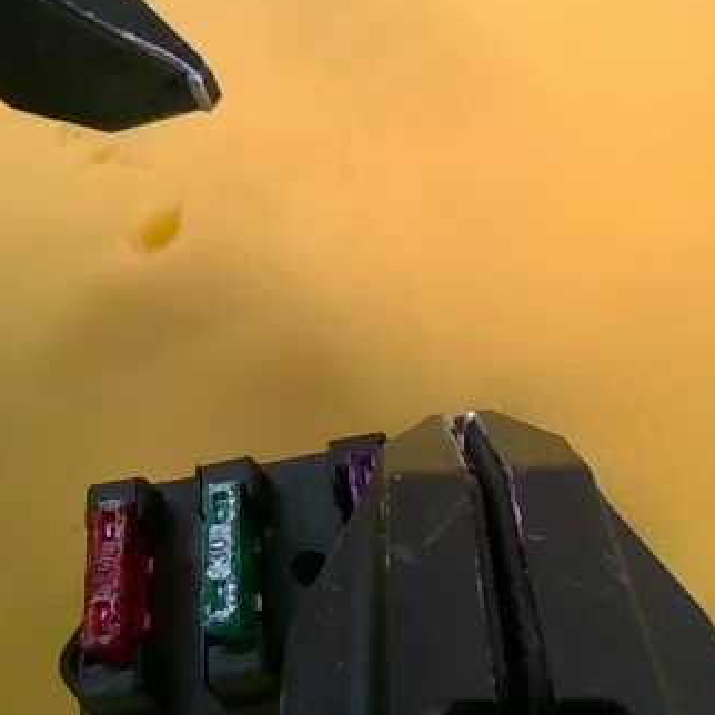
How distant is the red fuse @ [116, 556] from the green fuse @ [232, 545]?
roughly 1.7 cm

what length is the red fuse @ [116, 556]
Approximately 2.3 cm.

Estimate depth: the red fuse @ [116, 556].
Looks like 12.4 cm.

